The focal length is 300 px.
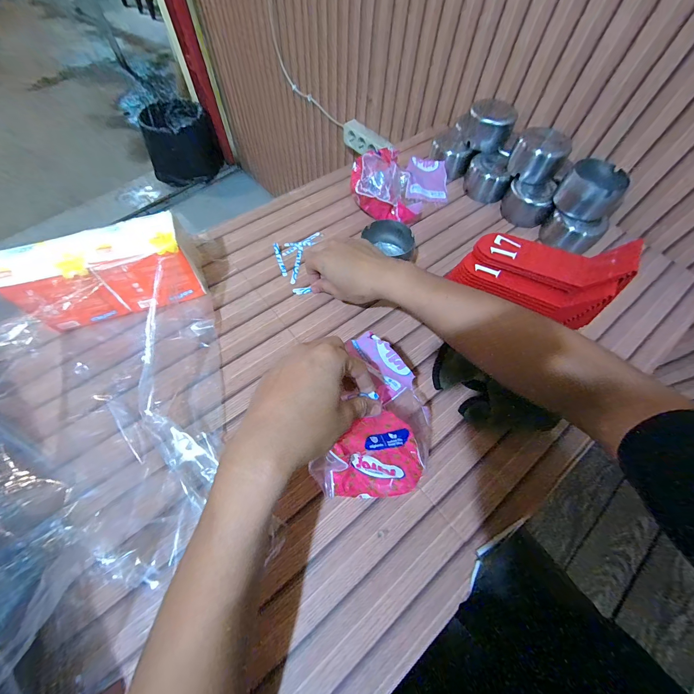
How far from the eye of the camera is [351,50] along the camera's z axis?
775 millimetres

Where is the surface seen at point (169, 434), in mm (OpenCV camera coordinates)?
(-191, 94, 325)

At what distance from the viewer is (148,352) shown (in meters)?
0.328

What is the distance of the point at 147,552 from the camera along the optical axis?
0.280 metres

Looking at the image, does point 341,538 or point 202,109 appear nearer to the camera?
point 341,538

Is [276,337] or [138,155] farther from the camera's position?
[138,155]

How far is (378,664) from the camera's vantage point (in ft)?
0.865

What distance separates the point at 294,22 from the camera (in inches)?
34.31

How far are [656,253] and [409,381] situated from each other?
527mm

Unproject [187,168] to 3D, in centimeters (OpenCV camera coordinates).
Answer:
(-84.8, -95.2, 160.5)

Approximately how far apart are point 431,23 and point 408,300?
25.85 inches

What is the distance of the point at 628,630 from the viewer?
512 mm

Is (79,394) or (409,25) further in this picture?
(409,25)

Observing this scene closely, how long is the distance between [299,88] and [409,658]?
1.372 m

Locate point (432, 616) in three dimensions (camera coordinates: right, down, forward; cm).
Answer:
(7.9, 24.9, 27.8)

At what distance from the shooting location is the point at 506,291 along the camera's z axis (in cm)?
38.4

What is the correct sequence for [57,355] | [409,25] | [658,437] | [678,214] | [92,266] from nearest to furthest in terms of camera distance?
[658,437] < [92,266] < [57,355] < [678,214] < [409,25]

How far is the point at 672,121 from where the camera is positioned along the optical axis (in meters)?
0.428

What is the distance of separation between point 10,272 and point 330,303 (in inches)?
13.98

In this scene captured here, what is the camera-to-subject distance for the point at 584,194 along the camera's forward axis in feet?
1.491

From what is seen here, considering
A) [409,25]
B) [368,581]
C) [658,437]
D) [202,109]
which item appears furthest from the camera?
[202,109]

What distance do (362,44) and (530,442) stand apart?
0.955 metres

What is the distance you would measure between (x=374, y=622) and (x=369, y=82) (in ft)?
3.497
